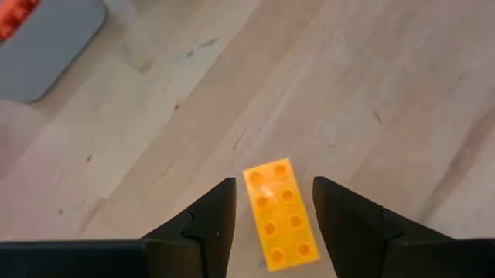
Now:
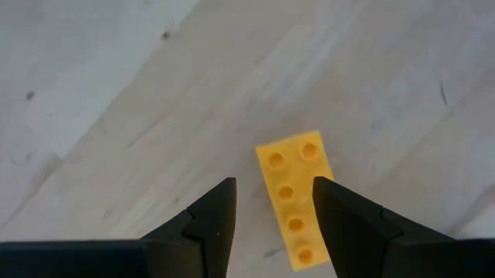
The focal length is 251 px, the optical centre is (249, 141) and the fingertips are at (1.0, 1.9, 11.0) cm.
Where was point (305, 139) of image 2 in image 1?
[278, 163]
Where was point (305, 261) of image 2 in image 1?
[277, 261]
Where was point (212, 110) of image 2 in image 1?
[207, 153]
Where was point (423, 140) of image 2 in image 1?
[370, 152]
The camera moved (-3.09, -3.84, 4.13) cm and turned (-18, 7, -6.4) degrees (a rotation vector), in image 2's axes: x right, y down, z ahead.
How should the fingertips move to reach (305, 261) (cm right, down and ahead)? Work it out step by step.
In image 1: (277, 261)
Lens distortion: small
With the camera's turn undone = (277, 261) rotated by (18, -7, 6.4) degrees = (237, 175)
Shift in y = 175 - 261 = -86 px
Pixels from centre = 175 - 141 = 34 px
Depth = (focal length * move down - pixels from centre * move ahead) / shift = (251 * (-3.84) - 34 * 4.13) / (-86) = (-963.84 - 140.42) / (-86) = -1104.26 / (-86) = 12.8 cm
Right of the camera = (x - centre x) * depth / focal length = (305 - 249) * 12.8 / 251 = 2.9 cm
Down from the camera = (y - centre y) * depth / focal length = (261 - 141) * 12.8 / 251 = 6.1 cm
Offset = (right, down, depth) - fingertips = (2.9, 6.1, 12.8) - (1.0, 1.9, 11.0) = (1.9, 4.2, 1.8) cm
Would closing now pinch that exact spot? no
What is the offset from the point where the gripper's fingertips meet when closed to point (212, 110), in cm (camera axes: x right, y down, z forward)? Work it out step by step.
In image 1: (207, 153)
Lens distortion: small
With the camera's turn undone = (207, 153) rotated by (18, -7, 6.4) degrees = (176, 65)
Shift in y = 65 - 110 = -45 px
Pixels from centre = 65 - 141 = -76 px
Depth = (focal length * move down - pixels from centre * move ahead) / shift = (251 * (-3.84) - (-76) * 4.13) / (-45) = (-963.84 - (-313.88)) / (-45) = -649.96 / (-45) = 14.4 cm
Right of the camera = (x - centre x) * depth / focal length = (212 - 249) * 14.4 / 251 = -2.1 cm
Down from the camera = (y - centre y) * depth / focal length = (110 - 141) * 14.4 / 251 = -1.8 cm
Offset = (right, down, depth) - fingertips = (-2.1, -1.8, 14.4) - (1.0, 1.9, 11.0) = (-3.1, -3.7, 3.4) cm
Would closing now pinch that exact spot? no
